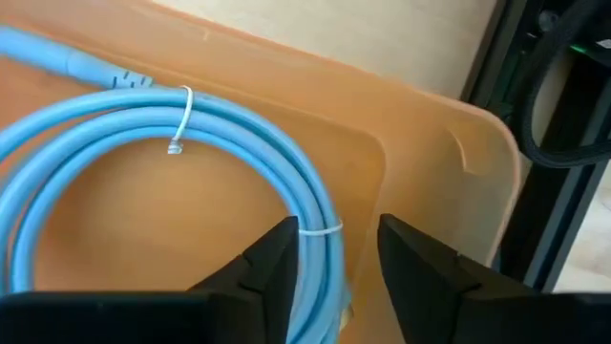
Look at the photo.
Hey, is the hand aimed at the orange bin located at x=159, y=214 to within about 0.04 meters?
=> No
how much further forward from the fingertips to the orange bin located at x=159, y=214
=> 0.033 meters
